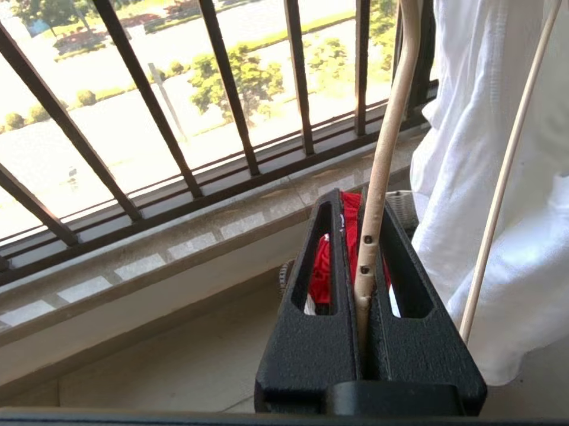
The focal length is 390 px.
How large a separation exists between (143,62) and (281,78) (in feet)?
0.771

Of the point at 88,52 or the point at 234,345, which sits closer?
the point at 88,52

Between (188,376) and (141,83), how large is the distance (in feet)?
2.204

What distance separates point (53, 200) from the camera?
2.374ft

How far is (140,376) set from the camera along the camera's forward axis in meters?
0.939

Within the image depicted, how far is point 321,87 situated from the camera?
0.756m

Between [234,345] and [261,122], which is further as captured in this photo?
[234,345]

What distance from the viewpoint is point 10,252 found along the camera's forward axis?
0.759 metres

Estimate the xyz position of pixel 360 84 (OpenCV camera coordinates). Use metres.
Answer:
(0.150, -0.251, 0.747)

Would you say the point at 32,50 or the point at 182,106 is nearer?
the point at 32,50

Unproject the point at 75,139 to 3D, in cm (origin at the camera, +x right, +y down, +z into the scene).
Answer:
(-31.7, -11.3, 61.6)

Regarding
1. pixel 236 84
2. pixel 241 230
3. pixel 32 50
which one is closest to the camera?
pixel 32 50

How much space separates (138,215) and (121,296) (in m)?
0.168

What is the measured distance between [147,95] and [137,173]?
19.0cm

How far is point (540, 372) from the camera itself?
0.814 metres

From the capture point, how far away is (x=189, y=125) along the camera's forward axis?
0.701 metres

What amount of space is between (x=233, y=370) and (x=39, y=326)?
0.408 m

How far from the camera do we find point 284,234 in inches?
34.30

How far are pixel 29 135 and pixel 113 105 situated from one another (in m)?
0.130

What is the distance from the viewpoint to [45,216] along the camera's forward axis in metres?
0.699

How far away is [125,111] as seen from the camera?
2.097 feet

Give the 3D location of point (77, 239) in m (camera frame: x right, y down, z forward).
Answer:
(-0.394, 0.052, 0.769)

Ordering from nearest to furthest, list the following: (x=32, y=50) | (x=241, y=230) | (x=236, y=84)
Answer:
1. (x=32, y=50)
2. (x=236, y=84)
3. (x=241, y=230)
